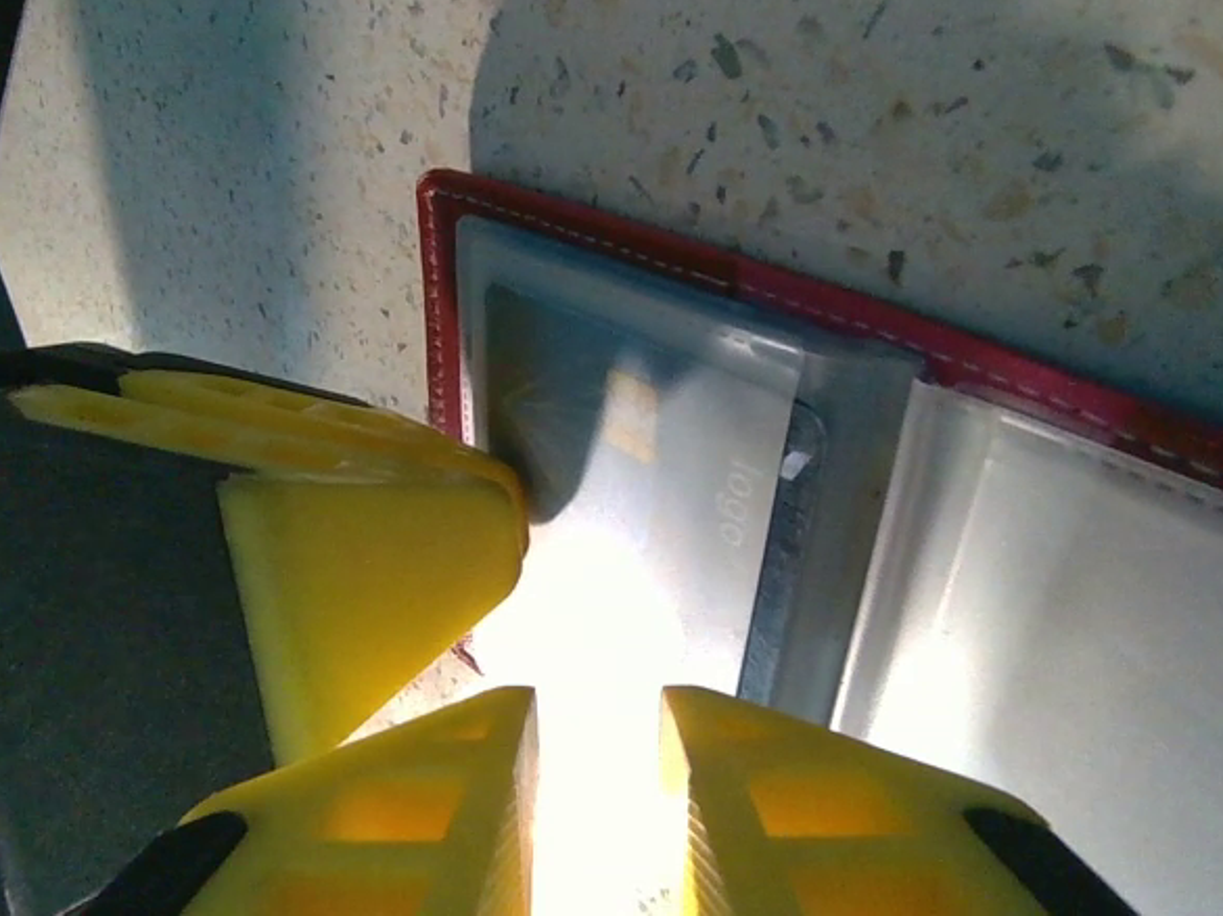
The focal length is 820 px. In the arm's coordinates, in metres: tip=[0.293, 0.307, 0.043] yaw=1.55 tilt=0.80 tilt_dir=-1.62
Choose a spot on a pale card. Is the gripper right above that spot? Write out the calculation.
Pale card: at (720, 477)
Going straight down, the gripper lands at: (712, 640)
Gap right in the picture ≈ -0.001 m
Gap up in the picture ≈ 0.025 m
Picture right, in the arm's axes = (cos(yaw), sin(yaw)) = (cos(1.55), sin(1.55)) = (0.021, 1.000)
Picture up, in the arm's axes = (-sin(yaw), cos(yaw)) = (-1.000, 0.021)
Move = gap right × picture right + gap up × picture up = -0.001 × (0.021, 1.000) + 0.025 × (-1.000, 0.021) = (-0.025, 0.000) m
Goal = tip + move = (0.293, 0.307) + (-0.025, 0.000) = (0.268, 0.307) m
Distance to move = √((-0.025)² + 0.000²) = 0.025 m
Lined up (within 0.02 m)? 0.025 ≥ 0.02, so no
